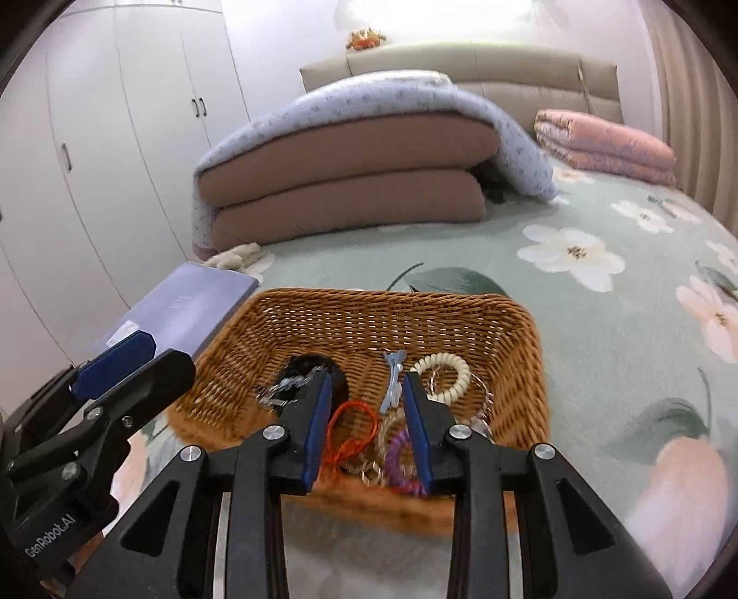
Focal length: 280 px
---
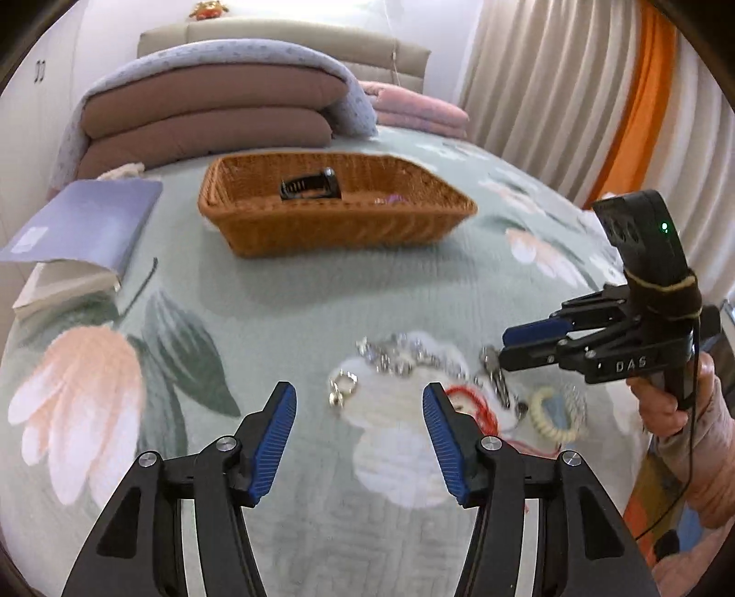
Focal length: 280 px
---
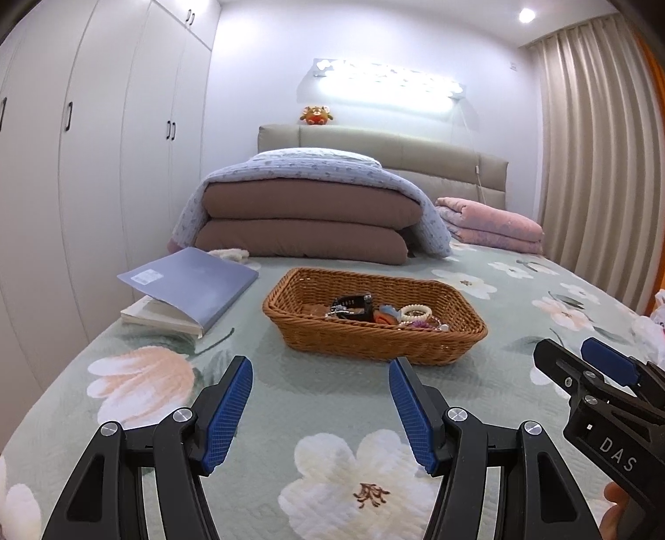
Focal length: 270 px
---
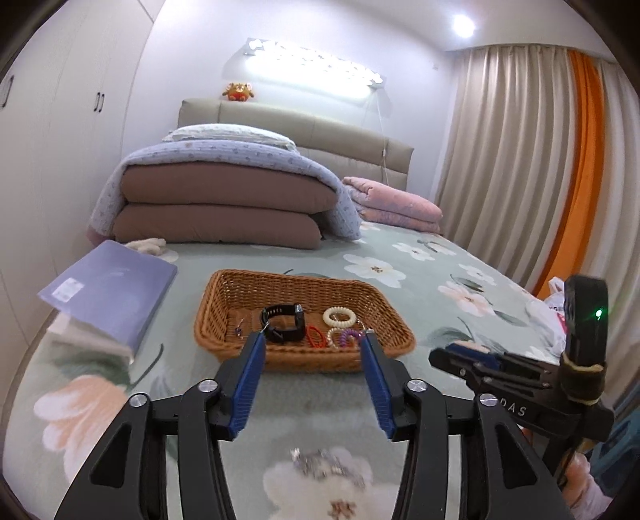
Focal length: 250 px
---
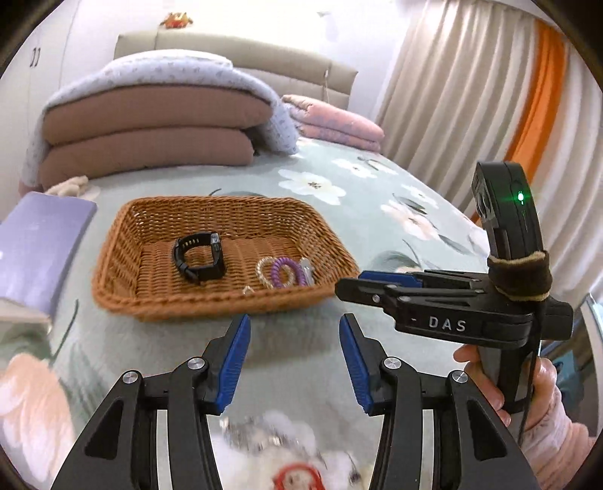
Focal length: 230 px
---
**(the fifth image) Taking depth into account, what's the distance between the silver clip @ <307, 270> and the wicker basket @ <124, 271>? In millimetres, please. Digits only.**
227

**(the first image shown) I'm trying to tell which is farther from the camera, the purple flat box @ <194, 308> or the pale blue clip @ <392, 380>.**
purple flat box

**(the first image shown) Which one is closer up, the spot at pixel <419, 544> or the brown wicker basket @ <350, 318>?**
spot at pixel <419, 544>

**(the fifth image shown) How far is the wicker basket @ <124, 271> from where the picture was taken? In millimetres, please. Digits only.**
208

